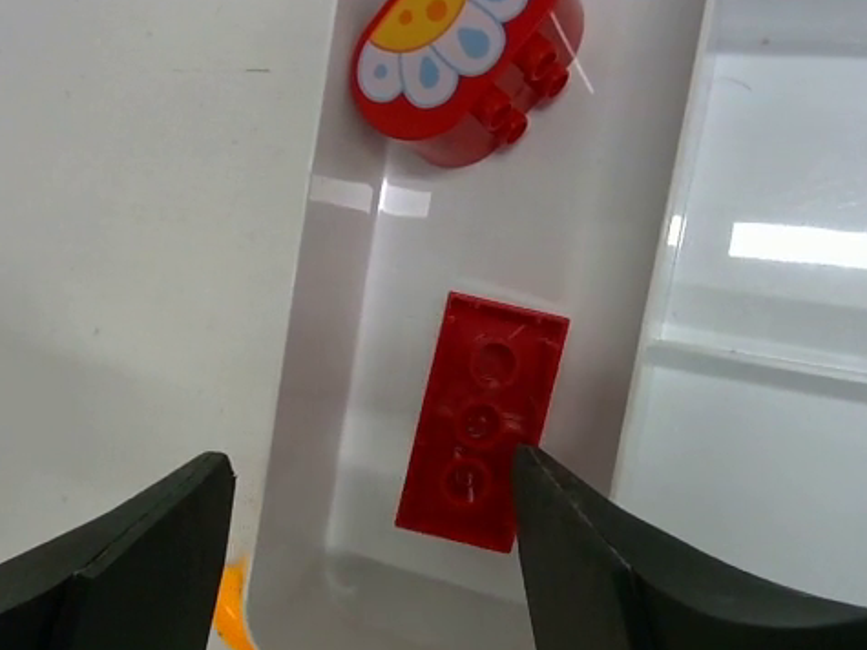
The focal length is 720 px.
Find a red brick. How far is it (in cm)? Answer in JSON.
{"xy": [482, 419], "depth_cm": 19.3}
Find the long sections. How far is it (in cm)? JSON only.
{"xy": [831, 148], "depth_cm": 17.6}
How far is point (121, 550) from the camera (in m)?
0.092
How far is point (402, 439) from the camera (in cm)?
22.5
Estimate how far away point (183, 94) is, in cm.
25.9
